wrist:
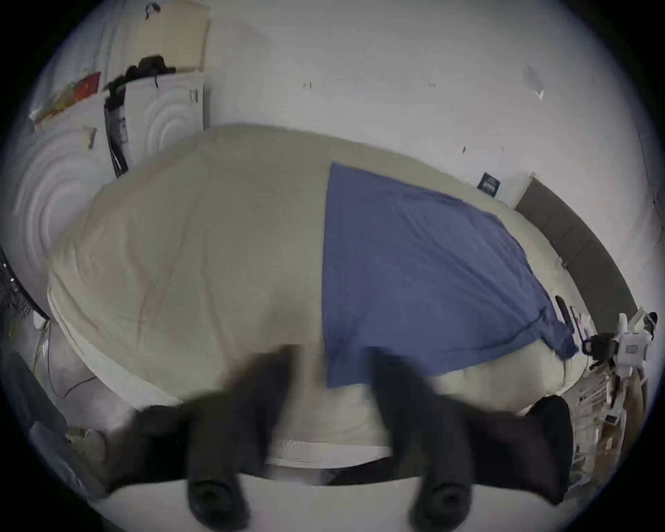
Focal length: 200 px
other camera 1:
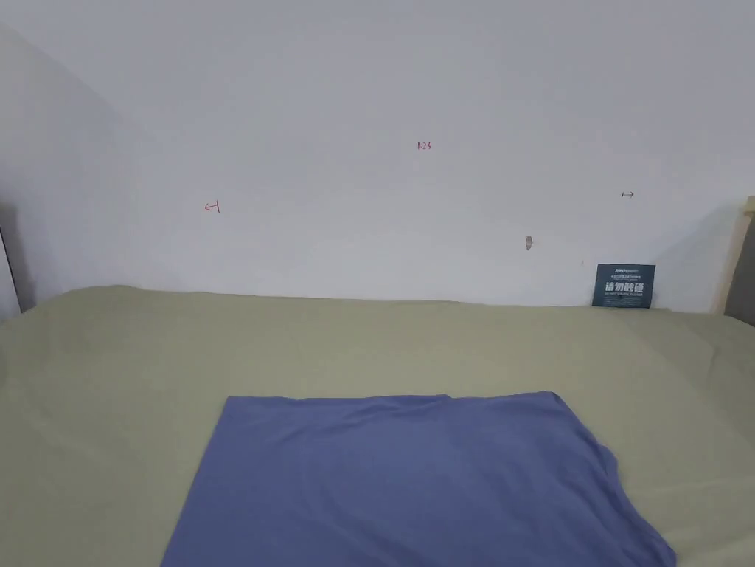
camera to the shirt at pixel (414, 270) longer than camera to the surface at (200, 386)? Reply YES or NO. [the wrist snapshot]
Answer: YES.
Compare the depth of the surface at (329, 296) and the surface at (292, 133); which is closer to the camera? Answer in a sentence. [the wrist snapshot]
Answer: The nearer one is the surface at (329, 296).
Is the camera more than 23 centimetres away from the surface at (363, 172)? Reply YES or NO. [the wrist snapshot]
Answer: YES.
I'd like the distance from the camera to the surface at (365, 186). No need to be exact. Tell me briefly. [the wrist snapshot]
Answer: About 45 centimetres from the camera.
